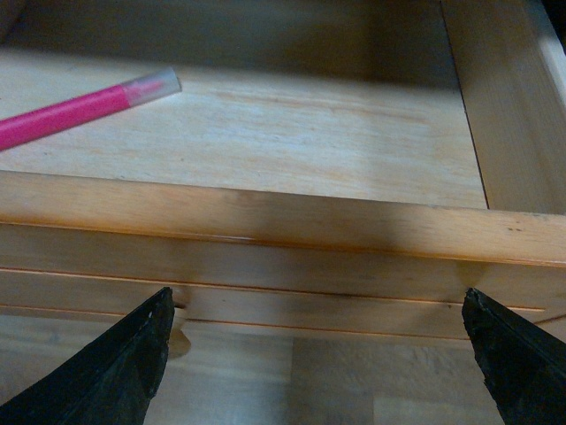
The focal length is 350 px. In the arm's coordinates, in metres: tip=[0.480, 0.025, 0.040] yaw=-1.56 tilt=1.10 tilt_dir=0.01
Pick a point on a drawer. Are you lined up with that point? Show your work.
Drawer: pixel (352, 164)
Spot straight below the gripper: (311, 295)
Gap right in the picture ≈ 0.034 m
Gap up in the picture ≈ 0.110 m
Picture right, in the arm's axes = (cos(yaw), sin(yaw)) = (cos(-1.56), sin(-1.56)) = (0.011, -1.000)
Picture up, in the arm's axes = (-sin(yaw), cos(yaw)) = (1.000, 0.011)
Move = gap right * picture right + gap up * picture up = 0.034 * (0.011, -1.000) + 0.110 * (1.000, 0.011) = (0.110, -0.033) m
Target = tip + move = (0.480, 0.025) + (0.110, -0.033) = (0.590, -0.008) m
Distance to move = sqrt(0.110^2 + (-0.033)^2) = 0.115 m
Lined up (within 0.02 m)? 0.115 >= 0.02, so no
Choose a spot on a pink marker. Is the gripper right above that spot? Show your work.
Pink marker: pixel (30, 126)
Spot straight below the gripper: (311, 295)
Gap right in the picture ≈ -0.157 m
Gap up in the picture ≈ 0.118 m
Picture right, in the arm's axes = (cos(yaw), sin(yaw)) = (cos(-1.56), sin(-1.56)) = (0.011, -1.000)
Picture up, in the arm's axes = (-sin(yaw), cos(yaw)) = (1.000, 0.011)
Move = gap right * picture right + gap up * picture up = -0.157 * (0.011, -1.000) + 0.118 * (1.000, 0.011) = (0.116, 0.158) m
Target = tip + move = (0.480, 0.025) + (0.116, 0.158) = (0.596, 0.183) m
Distance to move = sqrt(0.116^2 + 0.158^2) = 0.196 m
Lined up (within 0.02 m)? 0.196 >= 0.02, so no
